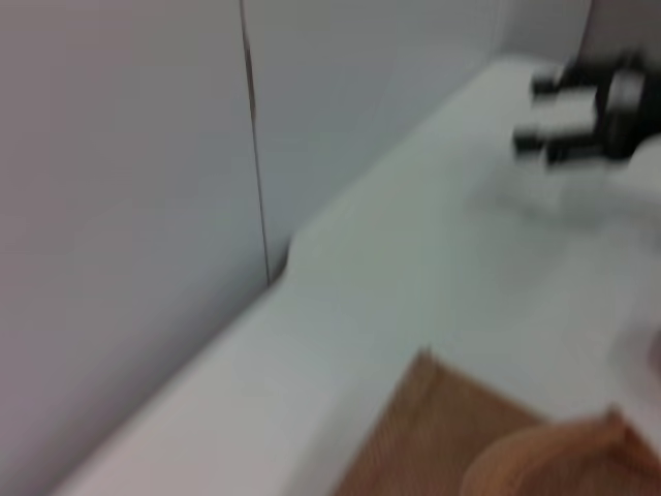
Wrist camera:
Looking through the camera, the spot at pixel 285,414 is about 36.3 cm away.
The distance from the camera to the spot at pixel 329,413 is 36.3 cm.
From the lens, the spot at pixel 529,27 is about 77.2 cm away.
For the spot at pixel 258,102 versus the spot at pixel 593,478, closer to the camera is the spot at pixel 593,478.
